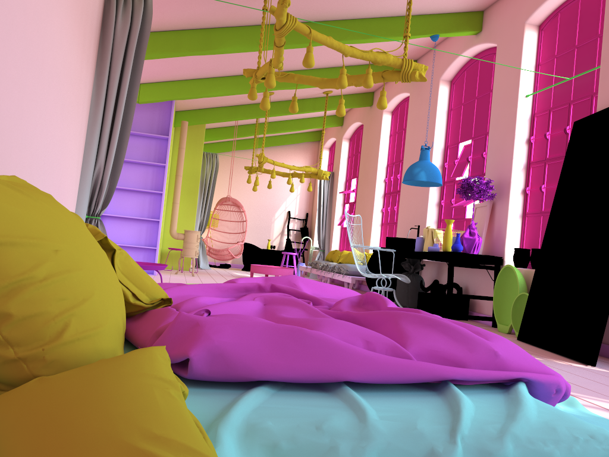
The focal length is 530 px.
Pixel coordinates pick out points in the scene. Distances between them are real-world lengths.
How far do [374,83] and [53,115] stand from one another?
298 centimetres

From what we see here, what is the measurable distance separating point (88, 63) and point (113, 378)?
3555 mm

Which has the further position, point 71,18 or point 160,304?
point 71,18

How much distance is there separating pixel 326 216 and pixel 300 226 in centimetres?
178

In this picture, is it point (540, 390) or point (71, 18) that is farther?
point (71, 18)

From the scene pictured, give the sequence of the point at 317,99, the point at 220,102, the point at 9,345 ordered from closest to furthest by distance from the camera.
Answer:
the point at 9,345
the point at 220,102
the point at 317,99

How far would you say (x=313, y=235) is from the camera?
1468cm

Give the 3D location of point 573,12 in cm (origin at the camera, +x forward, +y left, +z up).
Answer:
(574, -292, 241)

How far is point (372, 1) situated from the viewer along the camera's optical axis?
6214 millimetres

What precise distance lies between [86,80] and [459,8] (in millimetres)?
4989

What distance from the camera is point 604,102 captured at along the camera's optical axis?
4.88 metres

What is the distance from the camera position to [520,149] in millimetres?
6180

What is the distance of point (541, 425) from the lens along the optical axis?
156 cm

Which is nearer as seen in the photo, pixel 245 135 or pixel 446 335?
pixel 446 335

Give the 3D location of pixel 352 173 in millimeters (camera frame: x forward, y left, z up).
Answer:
(12614, -1145, 1461)

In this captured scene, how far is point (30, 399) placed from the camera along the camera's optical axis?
1.09 metres

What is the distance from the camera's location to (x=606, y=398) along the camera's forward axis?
2.94 meters

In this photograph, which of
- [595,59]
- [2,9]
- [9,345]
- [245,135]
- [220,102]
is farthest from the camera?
[245,135]

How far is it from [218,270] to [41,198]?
1104 centimetres

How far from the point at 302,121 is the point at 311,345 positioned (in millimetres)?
11559

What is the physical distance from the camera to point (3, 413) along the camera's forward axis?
108 cm

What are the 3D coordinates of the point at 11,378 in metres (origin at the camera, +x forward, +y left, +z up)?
(1.28, 0.71, -0.35)

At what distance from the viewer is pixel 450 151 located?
317 inches
